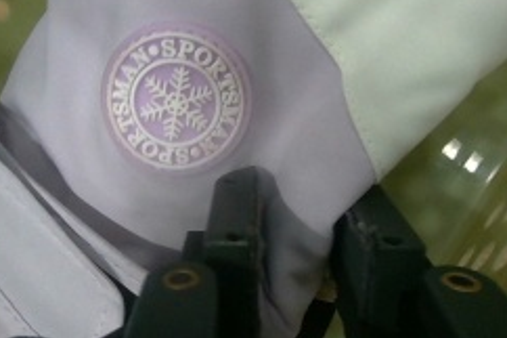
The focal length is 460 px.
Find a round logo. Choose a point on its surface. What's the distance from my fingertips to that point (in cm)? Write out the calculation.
Where the fingertips would meet: pixel (284, 215), depth ≈ 11.2 cm
Round logo: pixel (177, 85), depth ≈ 8.9 cm
Forward = object depth − fingertip depth = 8.9 − 11.2 = -2.3 cm
Right of the fingertips ≈ -2.3 cm
Down from the fingertips ≈ -2.7 cm
Straight-line distance = √(forward² + right² + down²) = √((-2.3)² + (-2.3)² + (-2.7)²) = 4.2 cm
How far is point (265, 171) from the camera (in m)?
0.095
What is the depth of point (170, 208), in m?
0.094
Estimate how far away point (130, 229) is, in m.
0.095
